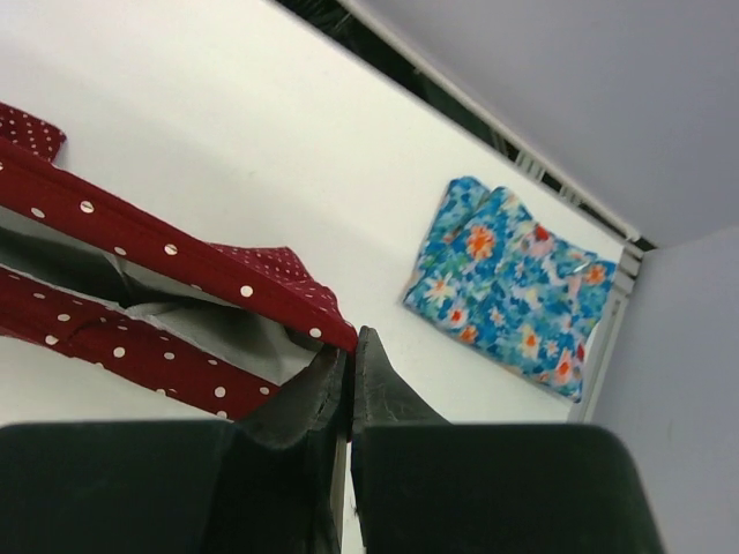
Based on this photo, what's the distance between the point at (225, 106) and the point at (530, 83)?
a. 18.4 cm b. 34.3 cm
b.
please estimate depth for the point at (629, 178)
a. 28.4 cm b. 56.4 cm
b.
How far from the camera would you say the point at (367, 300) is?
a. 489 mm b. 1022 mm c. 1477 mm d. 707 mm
a.
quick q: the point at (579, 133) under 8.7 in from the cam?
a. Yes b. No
b.
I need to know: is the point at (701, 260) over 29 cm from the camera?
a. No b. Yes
b.
